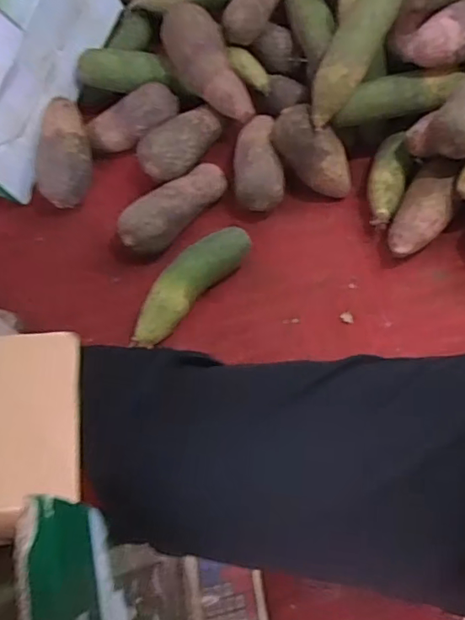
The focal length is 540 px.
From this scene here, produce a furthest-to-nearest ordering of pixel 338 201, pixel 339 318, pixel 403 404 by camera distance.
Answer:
pixel 338 201 > pixel 339 318 > pixel 403 404

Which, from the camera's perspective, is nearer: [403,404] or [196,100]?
[403,404]

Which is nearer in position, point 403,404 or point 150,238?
point 403,404

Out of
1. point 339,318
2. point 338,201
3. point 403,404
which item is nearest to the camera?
point 403,404

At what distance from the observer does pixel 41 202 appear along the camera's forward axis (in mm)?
824

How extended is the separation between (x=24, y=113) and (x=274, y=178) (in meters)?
0.352

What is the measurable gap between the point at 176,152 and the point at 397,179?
0.995 feet

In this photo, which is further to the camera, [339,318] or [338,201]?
[338,201]

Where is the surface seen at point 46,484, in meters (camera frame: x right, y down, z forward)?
(-0.096, 0.090, 0.283)

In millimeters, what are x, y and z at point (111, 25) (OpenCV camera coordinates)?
(-188, -445, 887)

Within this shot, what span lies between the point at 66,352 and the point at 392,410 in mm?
183

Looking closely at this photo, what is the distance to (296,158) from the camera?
0.738m

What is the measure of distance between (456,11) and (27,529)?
736 mm

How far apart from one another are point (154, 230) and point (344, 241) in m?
0.259

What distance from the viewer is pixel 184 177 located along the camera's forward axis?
74.7 centimetres

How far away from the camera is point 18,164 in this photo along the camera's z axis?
793 mm

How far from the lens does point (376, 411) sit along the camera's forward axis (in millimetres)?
298

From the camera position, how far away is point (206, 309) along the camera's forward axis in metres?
0.719

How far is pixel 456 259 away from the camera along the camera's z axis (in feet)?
2.436

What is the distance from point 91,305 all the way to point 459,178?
508 mm

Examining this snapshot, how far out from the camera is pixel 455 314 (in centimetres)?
70.1

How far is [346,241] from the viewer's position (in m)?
0.754

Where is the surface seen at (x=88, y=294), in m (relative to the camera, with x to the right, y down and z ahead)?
(-0.196, -0.020, 0.755)
